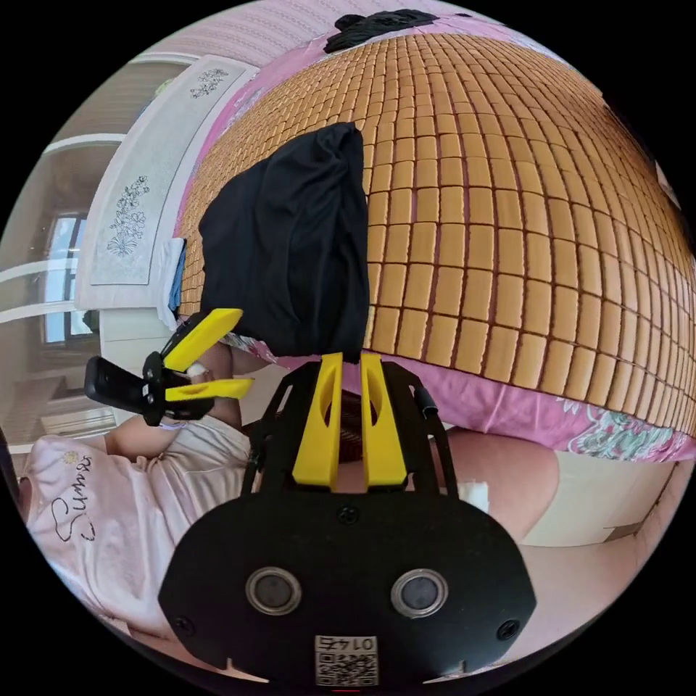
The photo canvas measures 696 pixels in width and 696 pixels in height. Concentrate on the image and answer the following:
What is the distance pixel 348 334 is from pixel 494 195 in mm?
168

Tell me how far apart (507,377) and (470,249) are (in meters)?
0.10

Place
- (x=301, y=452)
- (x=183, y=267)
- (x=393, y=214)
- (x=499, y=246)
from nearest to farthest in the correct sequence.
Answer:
(x=301, y=452)
(x=499, y=246)
(x=393, y=214)
(x=183, y=267)

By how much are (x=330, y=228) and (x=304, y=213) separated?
0.03 m

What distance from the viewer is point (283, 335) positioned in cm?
20.8

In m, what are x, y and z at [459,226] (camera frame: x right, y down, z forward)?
(0.085, -0.098, 0.125)

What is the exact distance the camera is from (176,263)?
1.552 feet

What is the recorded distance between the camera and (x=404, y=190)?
0.14 metres

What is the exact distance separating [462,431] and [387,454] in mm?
147

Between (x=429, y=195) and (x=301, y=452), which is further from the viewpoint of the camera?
(x=429, y=195)

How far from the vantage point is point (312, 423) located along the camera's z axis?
0.246 ft

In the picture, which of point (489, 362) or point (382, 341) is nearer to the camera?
point (489, 362)

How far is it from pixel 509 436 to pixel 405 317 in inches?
5.47

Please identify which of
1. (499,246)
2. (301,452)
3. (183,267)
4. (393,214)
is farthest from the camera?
(183,267)

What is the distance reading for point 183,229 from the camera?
537mm

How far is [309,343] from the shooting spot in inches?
7.34

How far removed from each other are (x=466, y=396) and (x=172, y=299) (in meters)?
0.79

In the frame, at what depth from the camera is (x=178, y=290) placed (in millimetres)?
507

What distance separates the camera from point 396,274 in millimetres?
155

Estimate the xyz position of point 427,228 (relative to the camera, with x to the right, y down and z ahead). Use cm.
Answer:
(6.3, -10.1, 13.8)

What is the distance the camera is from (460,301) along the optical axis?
13.1 centimetres

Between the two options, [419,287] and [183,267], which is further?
[183,267]

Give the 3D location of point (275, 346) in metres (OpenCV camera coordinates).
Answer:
(-0.082, -0.009, 0.221)
